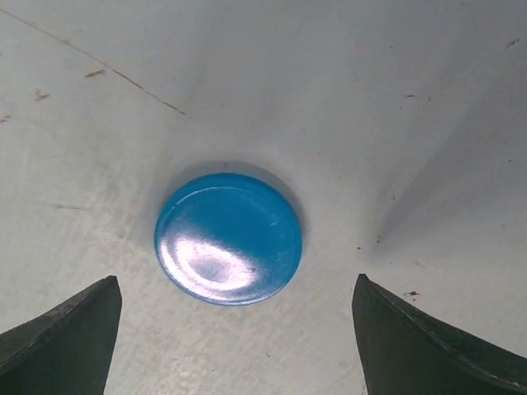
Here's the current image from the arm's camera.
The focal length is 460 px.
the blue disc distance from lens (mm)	152
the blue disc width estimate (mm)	49
